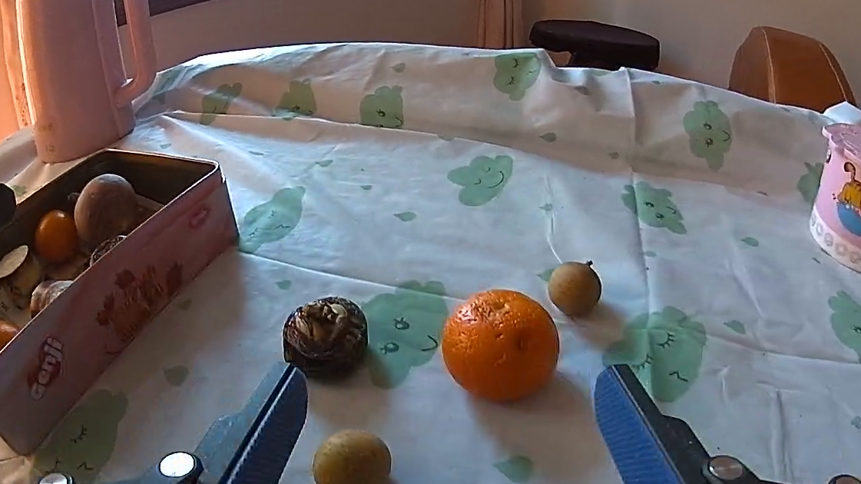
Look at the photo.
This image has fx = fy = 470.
If the arm must stay on the far side of the small fruit near column 351, row 468 from the orange near column 501, row 339, which side of the small fruit near column 351, row 468 should it be on, left or right?
Left.
To keep a tool well away from the small fruit near column 351, row 468, on which side of the orange near column 501, row 339 should it wait, right or left in the image?
Right.
If a slot were just wide enough for the orange near column 501, row 339 to pass through, could the small fruit near column 351, row 468 pass through it too?
Yes.
Would the claim that the orange near column 501, row 339 is smaller than the small fruit near column 351, row 468 be incorrect for the real objects?
Yes.
Within the frame, could more equal-width items be lined up side by side to the right of the pink Garfield bucket near column 850, row 201 than to its left?
No.
